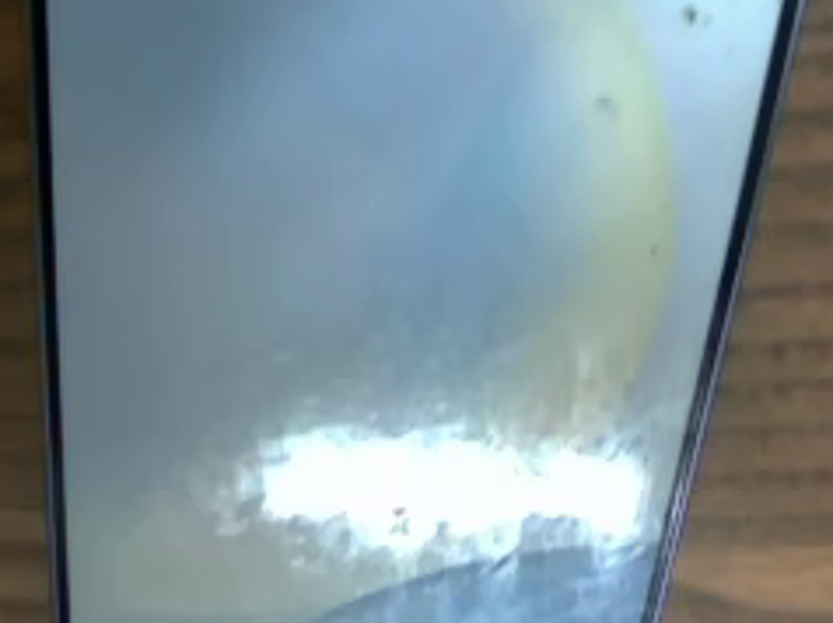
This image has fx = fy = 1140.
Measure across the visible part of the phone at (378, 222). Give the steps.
Physical size ≈ 7.5 cm
Opposite edges: (43, 222), (750, 222)
Size in pixels = 750 - 43 = 707 px
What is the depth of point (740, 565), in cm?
15.0
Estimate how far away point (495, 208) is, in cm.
11.9
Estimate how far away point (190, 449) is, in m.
0.131
